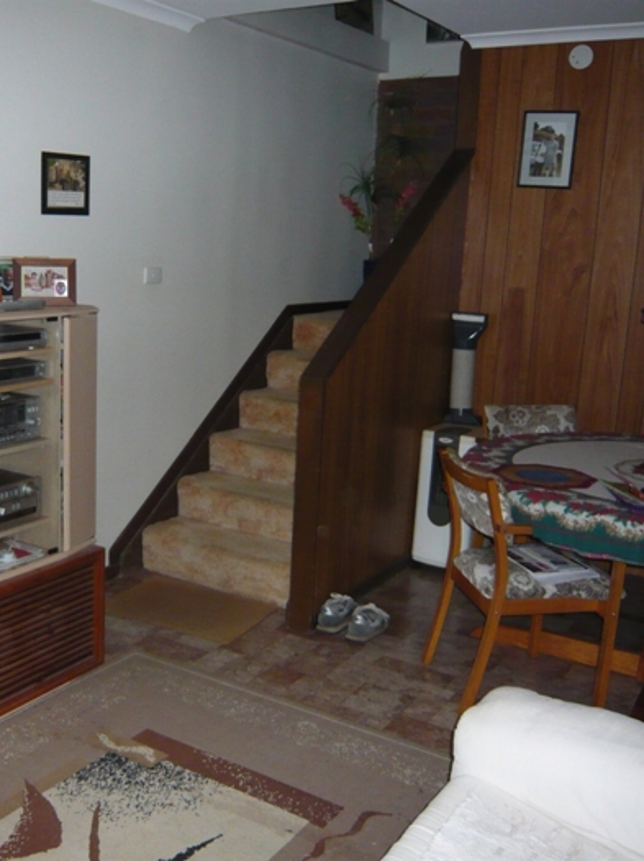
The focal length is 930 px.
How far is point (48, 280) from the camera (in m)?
3.29
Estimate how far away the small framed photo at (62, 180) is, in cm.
356.5
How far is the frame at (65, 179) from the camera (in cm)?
356.5
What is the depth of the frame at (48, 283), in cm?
330.2
